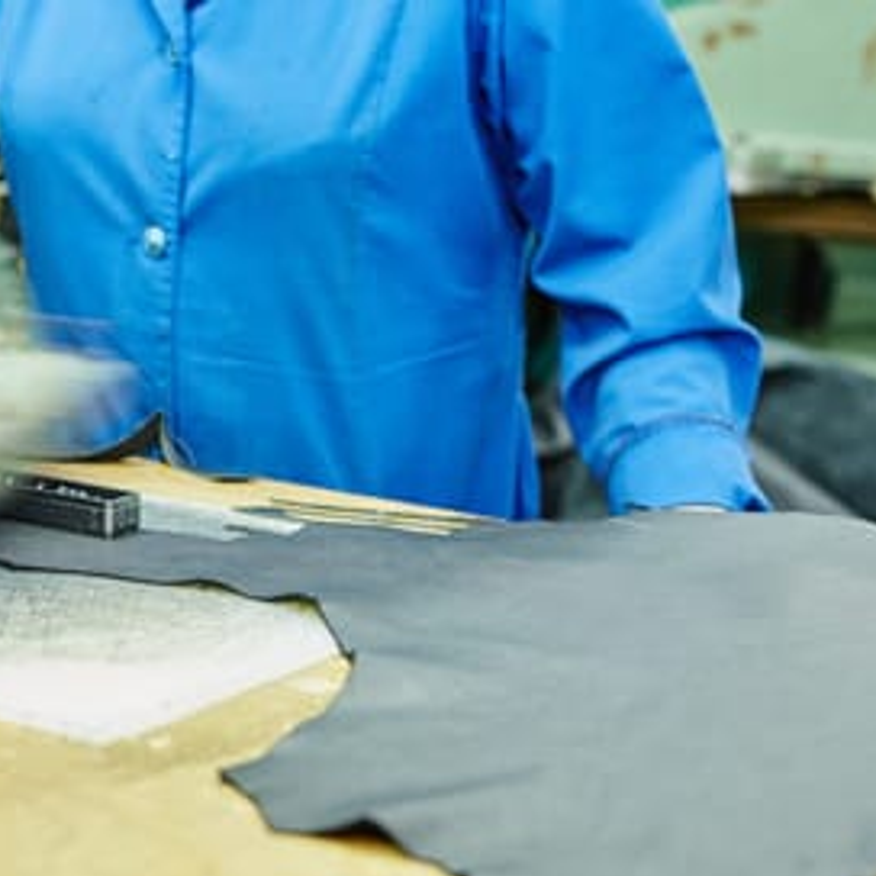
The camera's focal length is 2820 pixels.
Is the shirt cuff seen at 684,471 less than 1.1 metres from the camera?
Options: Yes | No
No
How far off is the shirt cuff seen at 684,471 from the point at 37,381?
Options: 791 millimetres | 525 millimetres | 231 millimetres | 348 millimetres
525 millimetres
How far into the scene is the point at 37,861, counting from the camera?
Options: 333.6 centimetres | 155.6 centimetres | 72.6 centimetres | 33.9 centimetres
155.6 centimetres
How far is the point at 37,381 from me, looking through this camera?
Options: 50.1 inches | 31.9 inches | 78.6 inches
78.6 inches
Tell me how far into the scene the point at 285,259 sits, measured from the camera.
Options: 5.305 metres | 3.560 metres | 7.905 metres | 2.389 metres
2.389 metres
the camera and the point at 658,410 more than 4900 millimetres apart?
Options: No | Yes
No
